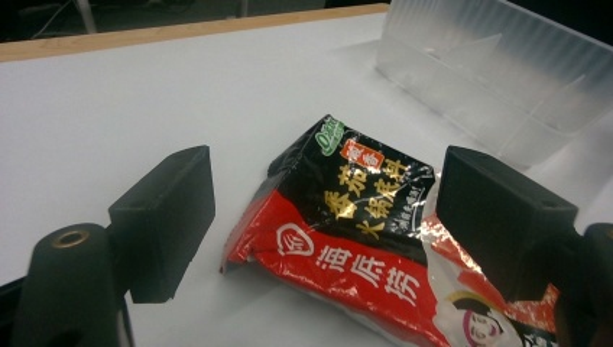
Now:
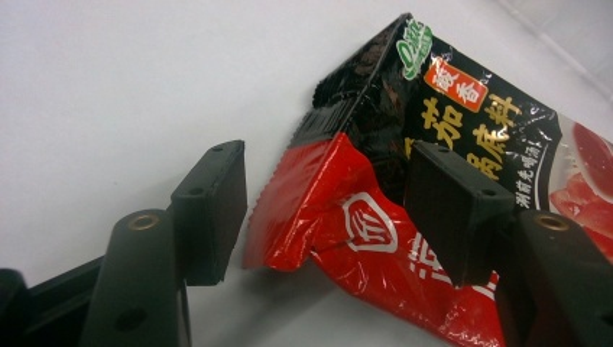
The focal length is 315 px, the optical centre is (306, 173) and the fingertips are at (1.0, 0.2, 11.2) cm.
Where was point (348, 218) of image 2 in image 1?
[280, 238]
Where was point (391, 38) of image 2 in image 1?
[314, 132]
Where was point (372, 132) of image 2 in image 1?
[298, 188]
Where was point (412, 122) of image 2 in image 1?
[331, 181]
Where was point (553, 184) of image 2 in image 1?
[425, 212]
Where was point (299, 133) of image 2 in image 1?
[257, 194]
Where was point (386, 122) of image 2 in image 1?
[309, 182]
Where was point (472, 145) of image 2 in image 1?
[373, 193]
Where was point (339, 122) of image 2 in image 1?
[276, 184]
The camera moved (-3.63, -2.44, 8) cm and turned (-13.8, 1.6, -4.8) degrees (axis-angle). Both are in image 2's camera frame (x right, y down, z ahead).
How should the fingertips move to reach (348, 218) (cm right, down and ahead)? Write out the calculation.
In image 1: (280, 238)
Lens distortion: small
Corrected for the turn = (280, 238) rotated by (13.8, -1.6, 4.8) degrees = (270, 159)
Parallax in x = 270 - 348 = -78 px
Pixels from centre = 270 - 306 = -36 px
Depth = (focal length × move right - pixels from centre × move ahead) / parallax = (315 × (-3.63) - (-36) × 8) / (-78) = (-1143.45 - (-288)) / (-78) = -855.45 / (-78) = 11.0 cm
Right of the camera = (x - centre x) × depth / focal length = (348 - 306) × 11.0 / 315 = 1.5 cm
Down from the camera = (y - centre y) × depth / focal length = (218 - 173) × 11.0 / 315 = 1.6 cm
From the fingertips = (right, down, depth) - fingertips = (1.5, 1.6, 11.0) - (1.0, 0.2, 11.2) = (0.5, 1.4, -0.2) cm
Between the fingers? maybe
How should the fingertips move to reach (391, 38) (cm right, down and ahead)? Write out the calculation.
In image 1: (314, 132)
Lens distortion: small
Corrected for the turn = (314, 132) rotated by (13.8, -1.6, 4.8) degrees = (312, 51)
Parallax in x = 312 - 391 = -79 px
Pixels from centre = 312 - 306 = 6 px
Depth = (focal length × move right - pixels from centre × move ahead) / parallax = (315 × (-3.63) - 6 × 8) / (-79) = (-1143.45 - 48) / (-79) = -1191.45 / (-79) = 15.1 cm
Right of the camera = (x - centre x) × depth / focal length = (391 - 306) × 15.1 / 315 = 4.1 cm
Down from the camera = (y - centre y) × depth / focal length = (38 - 173) × 15.1 / 315 = -6.5 cm
From the fingertips = (right, down, depth) - fingertips = (4.1, -6.5, 15.1) - (1.0, 0.2, 11.2) = (3.1, -6.7, 3.9) cm
Between the fingers? no
